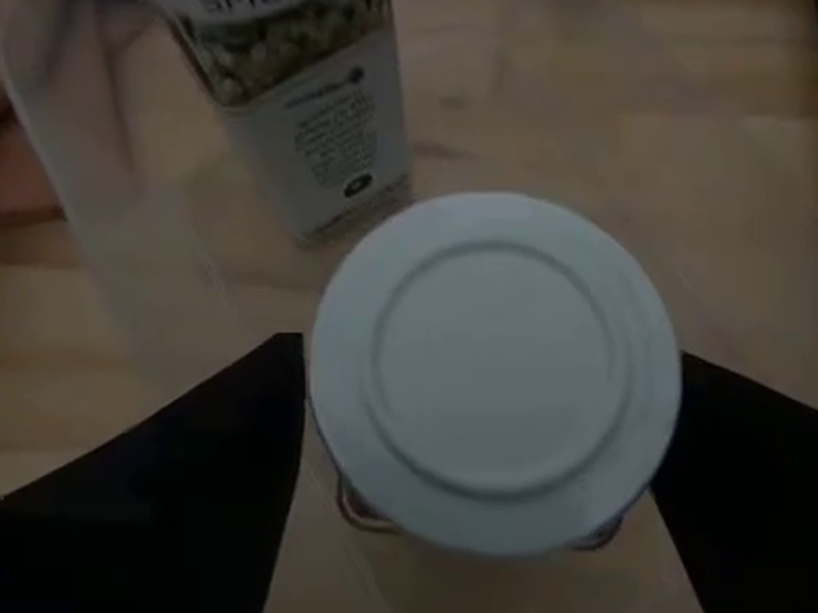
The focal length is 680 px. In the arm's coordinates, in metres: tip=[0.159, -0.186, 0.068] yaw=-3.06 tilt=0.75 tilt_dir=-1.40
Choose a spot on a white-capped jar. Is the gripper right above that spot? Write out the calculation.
White-capped jar: at (490, 360)
Spot straight below the gripper: (478, 359)
Gap right in the picture ≈ 0.002 m
Gap up in the picture ≈ -0.005 m
Picture right, in the arm's axes = (cos(yaw), sin(yaw)) = (cos(-3.06), sin(-3.06)) = (-0.997, -0.082)
Picture up, in the arm's axes = (-sin(yaw), cos(yaw)) = (0.082, -0.997)
Move = gap right × picture right + gap up × picture up = 0.002 × (-0.997, -0.082) + (-0.005) × (0.082, -0.997) = (-0.002, 0.005) m
New position = tip + move = (0.159, -0.186) + (-0.002, 0.005) = (0.157, -0.181) m
Length of the move = √((-0.002)² + 0.005²) = 0.005 m
Lined up (within 0.02 m)? 0.005 < 0.02, so yes
